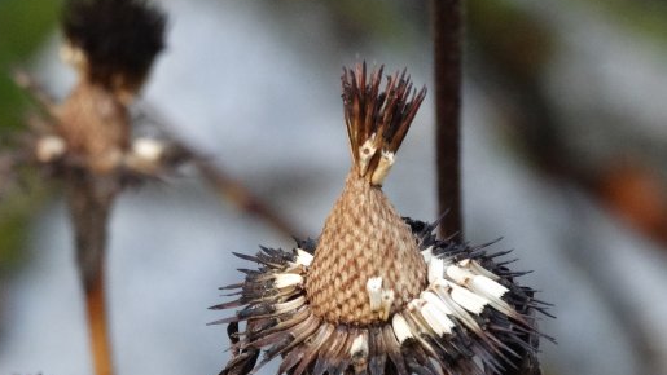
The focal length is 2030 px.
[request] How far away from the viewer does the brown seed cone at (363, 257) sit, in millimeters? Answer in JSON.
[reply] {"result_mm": 210}
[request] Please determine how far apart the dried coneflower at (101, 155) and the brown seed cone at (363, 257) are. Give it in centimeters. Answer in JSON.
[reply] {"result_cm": 9.6}
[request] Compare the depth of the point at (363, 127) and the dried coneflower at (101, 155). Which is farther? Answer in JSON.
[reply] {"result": "dried coneflower at (101, 155)"}
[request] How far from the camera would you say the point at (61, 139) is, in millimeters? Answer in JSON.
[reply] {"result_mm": 299}
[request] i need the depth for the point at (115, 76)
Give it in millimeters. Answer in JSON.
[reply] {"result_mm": 298}
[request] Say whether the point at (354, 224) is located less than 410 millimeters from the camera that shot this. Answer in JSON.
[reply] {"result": true}
